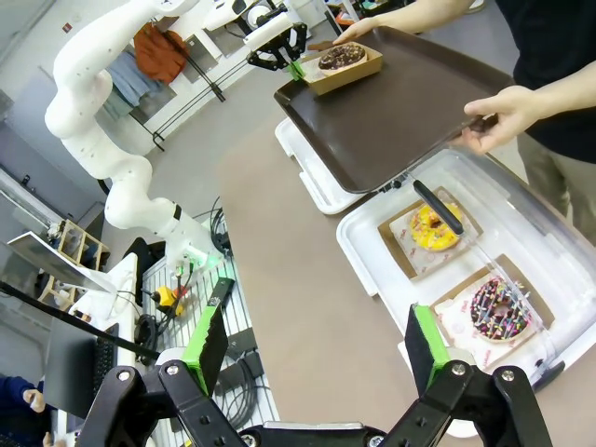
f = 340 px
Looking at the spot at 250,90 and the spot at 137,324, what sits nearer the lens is the spot at 137,324.
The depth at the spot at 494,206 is 51 cm.
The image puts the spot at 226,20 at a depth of 45 cm.
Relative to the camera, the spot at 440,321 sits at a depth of 47 cm.
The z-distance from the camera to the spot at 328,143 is 54 cm.
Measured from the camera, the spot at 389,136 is 47 cm away.
